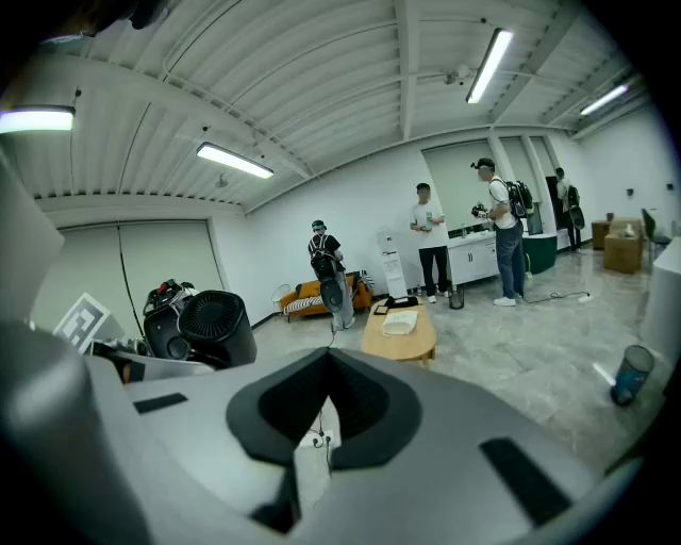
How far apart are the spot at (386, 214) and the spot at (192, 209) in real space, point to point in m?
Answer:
3.45
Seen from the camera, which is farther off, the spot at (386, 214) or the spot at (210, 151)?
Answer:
spot at (386, 214)
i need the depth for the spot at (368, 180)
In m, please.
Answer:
2.57
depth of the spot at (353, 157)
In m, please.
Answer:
2.43
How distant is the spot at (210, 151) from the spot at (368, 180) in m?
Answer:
2.38
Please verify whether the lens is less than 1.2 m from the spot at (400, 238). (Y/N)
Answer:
N
